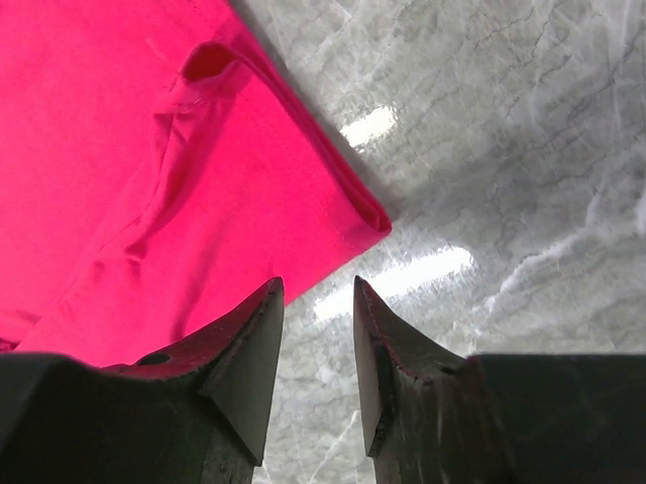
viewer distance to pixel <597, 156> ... 14 centimeters
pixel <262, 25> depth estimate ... 16 centimeters
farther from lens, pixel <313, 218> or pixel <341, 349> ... pixel <341, 349>
